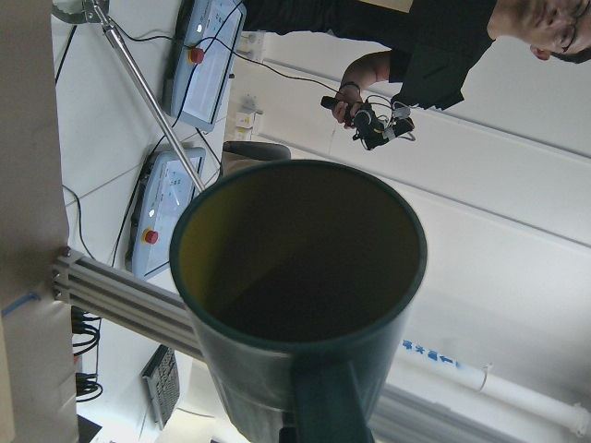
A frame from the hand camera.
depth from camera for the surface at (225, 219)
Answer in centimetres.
About 16.3 cm.
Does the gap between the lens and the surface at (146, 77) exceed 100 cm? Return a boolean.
False
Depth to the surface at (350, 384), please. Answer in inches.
About 4.3 in.
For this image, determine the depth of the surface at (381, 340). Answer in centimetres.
About 12.2 cm.
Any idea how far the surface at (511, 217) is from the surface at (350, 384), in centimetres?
About 246.8 cm.
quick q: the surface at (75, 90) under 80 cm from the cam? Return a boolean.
True
